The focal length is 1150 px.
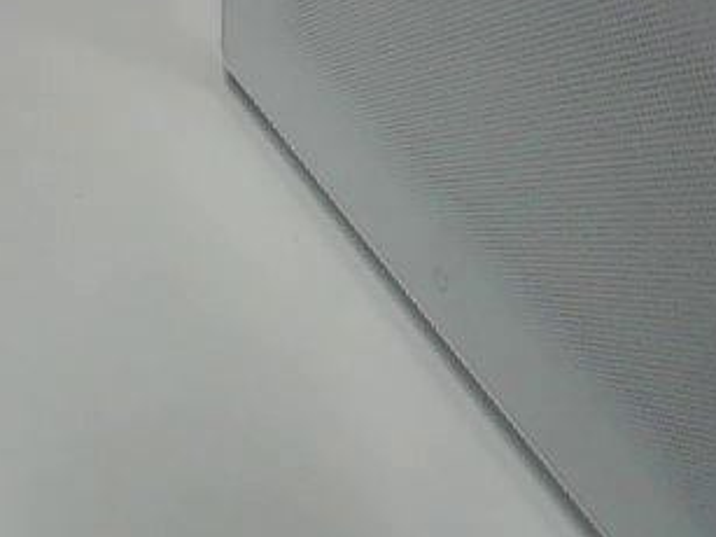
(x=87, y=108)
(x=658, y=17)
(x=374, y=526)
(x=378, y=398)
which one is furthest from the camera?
(x=87, y=108)

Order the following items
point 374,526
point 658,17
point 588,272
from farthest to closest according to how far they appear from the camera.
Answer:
point 374,526 → point 588,272 → point 658,17

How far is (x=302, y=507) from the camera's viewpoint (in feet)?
1.32

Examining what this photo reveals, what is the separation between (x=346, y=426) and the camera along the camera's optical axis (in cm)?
42.6

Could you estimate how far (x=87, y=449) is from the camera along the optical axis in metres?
0.41

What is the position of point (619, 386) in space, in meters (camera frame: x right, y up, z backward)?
(0.080, -0.036, -0.366)

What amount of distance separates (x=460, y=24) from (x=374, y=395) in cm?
14.6

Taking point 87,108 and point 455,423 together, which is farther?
point 87,108

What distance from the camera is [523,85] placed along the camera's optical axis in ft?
1.15

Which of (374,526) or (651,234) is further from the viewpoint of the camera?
(374,526)

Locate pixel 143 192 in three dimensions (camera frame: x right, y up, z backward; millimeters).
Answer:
(-93, 33, -492)

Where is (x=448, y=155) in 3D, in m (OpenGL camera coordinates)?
(0.031, 0.039, -0.401)

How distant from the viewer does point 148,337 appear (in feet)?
1.46

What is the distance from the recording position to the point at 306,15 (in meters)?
0.45

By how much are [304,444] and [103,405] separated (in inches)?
2.97

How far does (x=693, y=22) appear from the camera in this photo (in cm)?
28.7

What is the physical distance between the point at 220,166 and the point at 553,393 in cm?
18.7

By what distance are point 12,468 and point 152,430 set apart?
5.1 cm

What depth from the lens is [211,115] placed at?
0.53 m

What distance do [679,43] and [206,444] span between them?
21.8cm

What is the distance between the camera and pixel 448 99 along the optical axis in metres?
0.39

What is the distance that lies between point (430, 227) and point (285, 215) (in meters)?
0.09

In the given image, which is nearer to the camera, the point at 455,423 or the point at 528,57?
the point at 528,57
